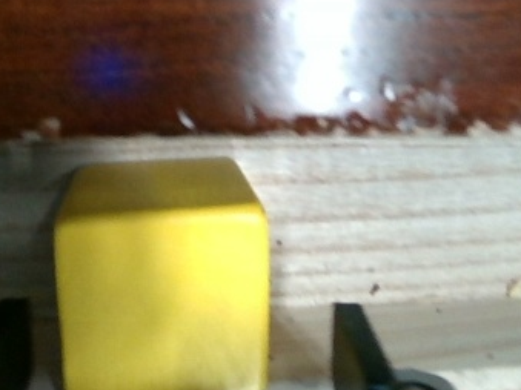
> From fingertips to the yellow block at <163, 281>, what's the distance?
4 centimeters
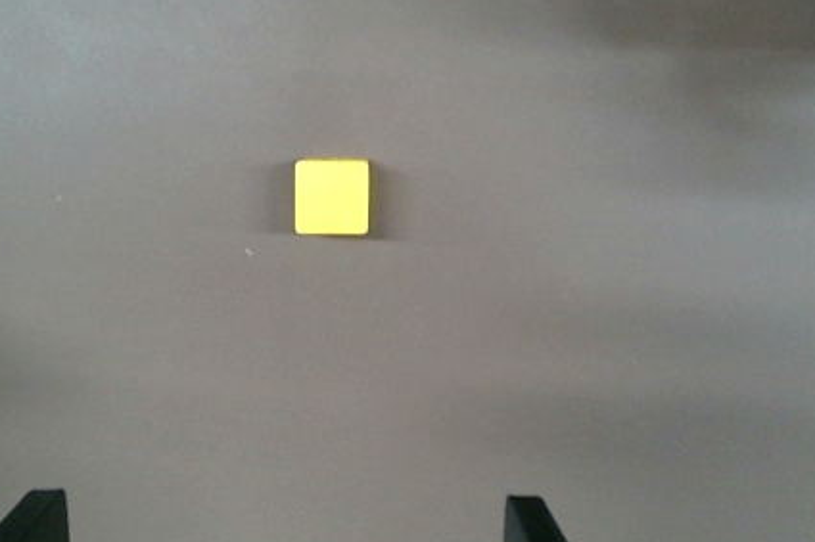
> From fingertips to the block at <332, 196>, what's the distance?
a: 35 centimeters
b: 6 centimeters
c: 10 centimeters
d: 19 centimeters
a
